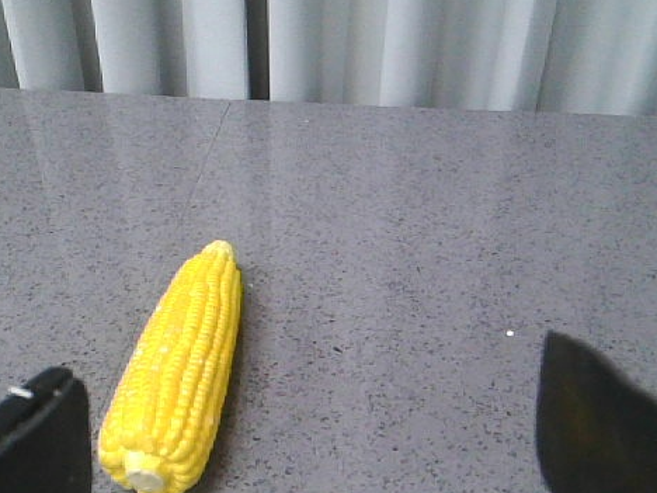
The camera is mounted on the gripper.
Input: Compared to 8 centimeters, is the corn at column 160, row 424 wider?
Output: No.
